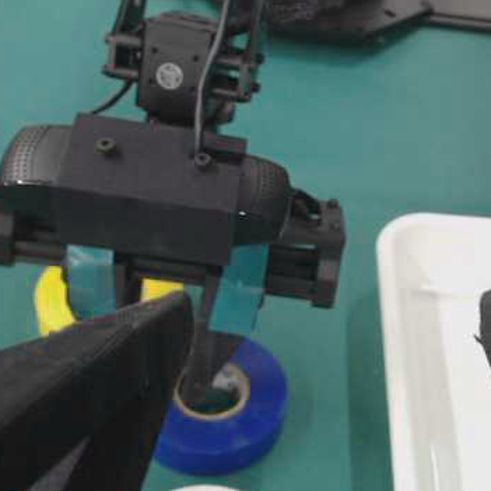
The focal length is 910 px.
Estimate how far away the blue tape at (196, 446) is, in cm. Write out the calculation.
True span ~ 6.7 cm
Edges: (172, 469), (283, 373)
Apparent span = sqrt((283 - 172)**2 + (469 - 373)**2) = 147 px
Distance from the camera = focal length * true span / apparent span = 910 * 6.7 / 147 = 41.5 cm
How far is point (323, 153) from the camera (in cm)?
59.9
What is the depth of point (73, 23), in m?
0.671
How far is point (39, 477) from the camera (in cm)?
9.7
